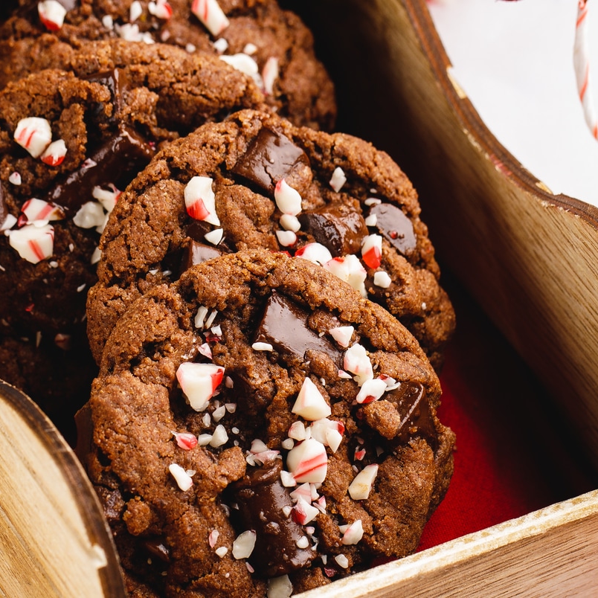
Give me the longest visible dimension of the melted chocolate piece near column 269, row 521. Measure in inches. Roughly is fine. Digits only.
1

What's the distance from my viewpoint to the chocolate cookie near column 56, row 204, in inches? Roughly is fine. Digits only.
11

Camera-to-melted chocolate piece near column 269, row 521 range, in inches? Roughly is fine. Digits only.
10

